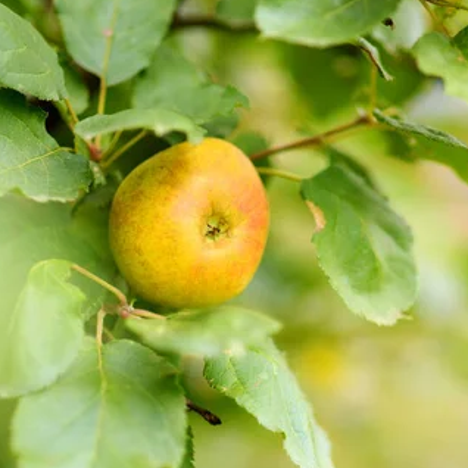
(1) Tell me if the ripe apple at (x=190, y=224) is wider than 1.7 inches.
Solution: Yes.
(2) Estimate the distance between the camera and the ripe apple at (x=190, y=224). Round it.
Solution: 20 inches.
(3) What is the distance between the camera and the green leaf at (x=102, y=437)? Round it.
Solution: 17 inches.
